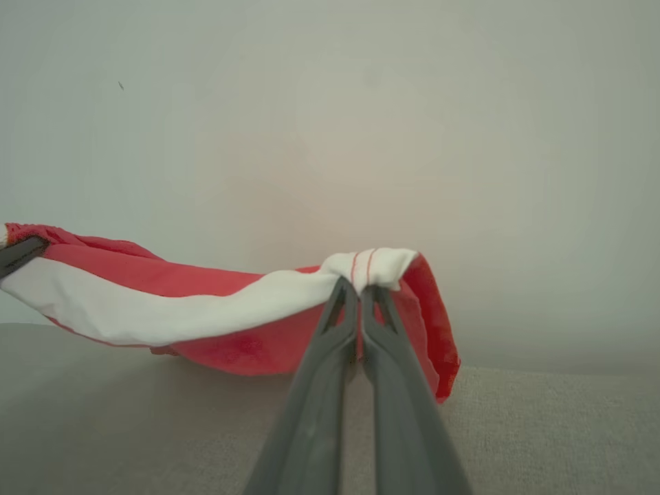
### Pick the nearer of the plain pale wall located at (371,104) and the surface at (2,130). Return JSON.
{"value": "plain pale wall located at (371,104)"}

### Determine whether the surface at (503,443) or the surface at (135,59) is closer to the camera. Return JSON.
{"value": "surface at (503,443)"}

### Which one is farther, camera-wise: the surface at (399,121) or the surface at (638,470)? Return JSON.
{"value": "surface at (399,121)"}

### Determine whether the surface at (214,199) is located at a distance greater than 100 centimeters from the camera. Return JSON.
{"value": false}

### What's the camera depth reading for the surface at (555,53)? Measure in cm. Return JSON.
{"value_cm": 24.8}

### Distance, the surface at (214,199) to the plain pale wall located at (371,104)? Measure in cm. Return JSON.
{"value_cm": 21.9}

